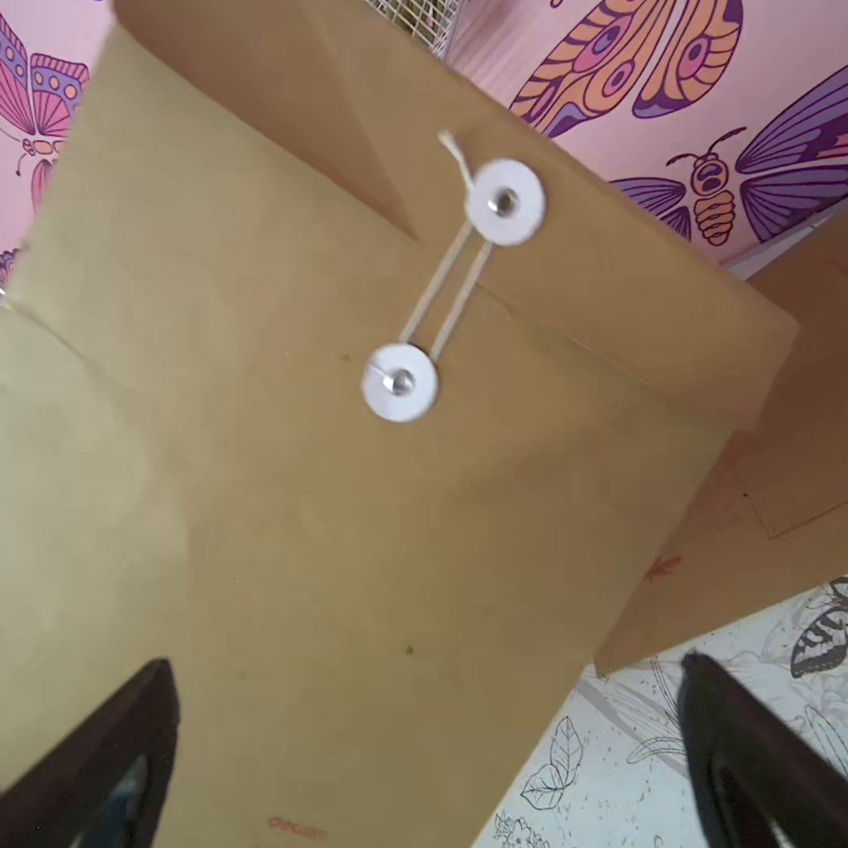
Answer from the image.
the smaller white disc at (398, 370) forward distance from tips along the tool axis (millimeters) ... 88
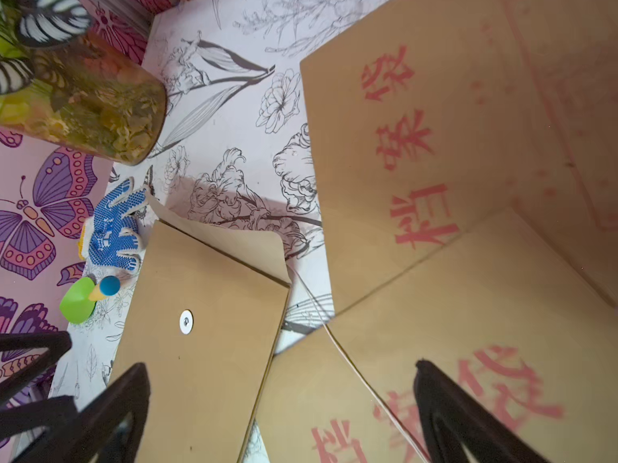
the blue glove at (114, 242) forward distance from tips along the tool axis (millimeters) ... 311
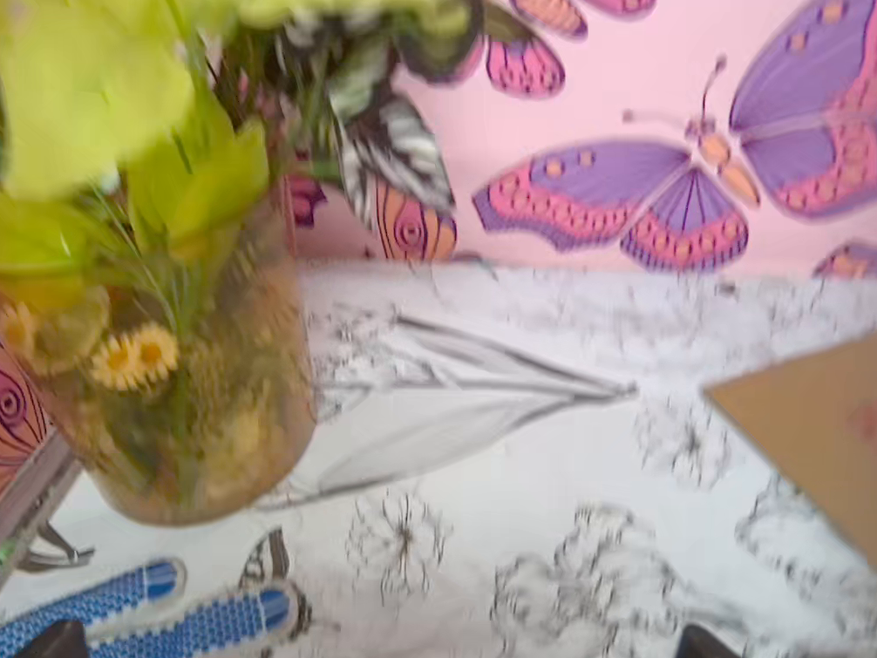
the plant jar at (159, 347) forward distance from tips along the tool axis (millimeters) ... 153
